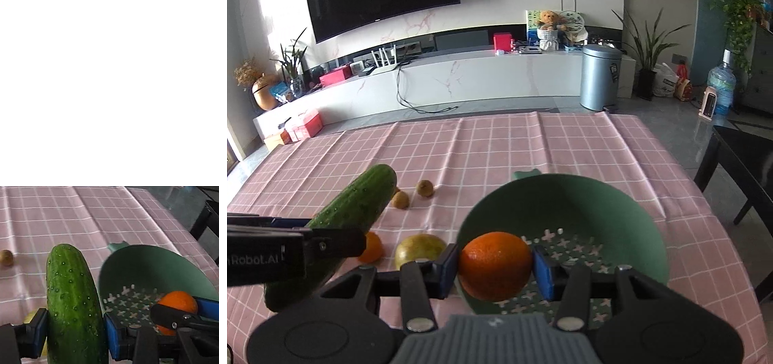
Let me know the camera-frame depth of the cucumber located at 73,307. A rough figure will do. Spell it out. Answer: one hundred thirty-one millimetres
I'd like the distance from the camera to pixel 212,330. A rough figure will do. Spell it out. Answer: one hundred forty-two millimetres
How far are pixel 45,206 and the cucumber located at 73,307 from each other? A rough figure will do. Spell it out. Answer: four hundred fifteen millimetres
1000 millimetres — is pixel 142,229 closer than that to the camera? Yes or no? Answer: yes
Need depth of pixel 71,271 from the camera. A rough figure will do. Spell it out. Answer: one hundred fifty-two millimetres
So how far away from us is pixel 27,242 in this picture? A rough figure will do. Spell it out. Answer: three hundred ninety-eight millimetres
